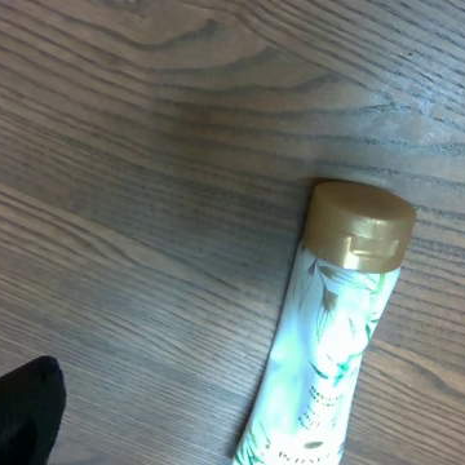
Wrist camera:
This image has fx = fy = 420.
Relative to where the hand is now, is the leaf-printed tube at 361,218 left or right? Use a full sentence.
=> To grasp the leaf-printed tube at 361,218, the jaws have to slide right.
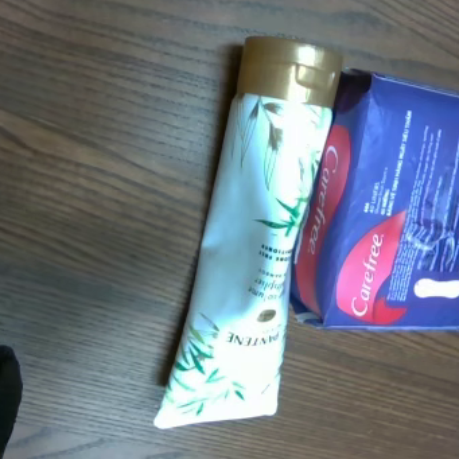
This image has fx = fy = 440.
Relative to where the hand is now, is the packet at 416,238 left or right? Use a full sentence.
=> To grasp the packet at 416,238, the jaws have to slide right.
